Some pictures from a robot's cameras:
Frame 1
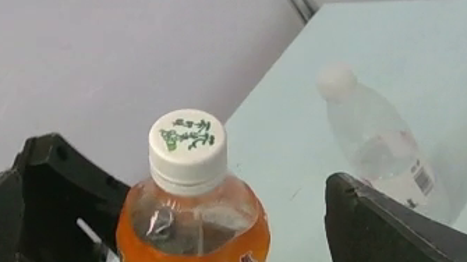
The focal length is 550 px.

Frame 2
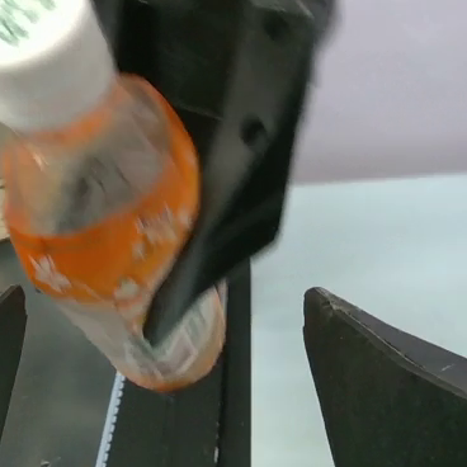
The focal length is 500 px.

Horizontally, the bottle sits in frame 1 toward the right.
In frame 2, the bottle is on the left.
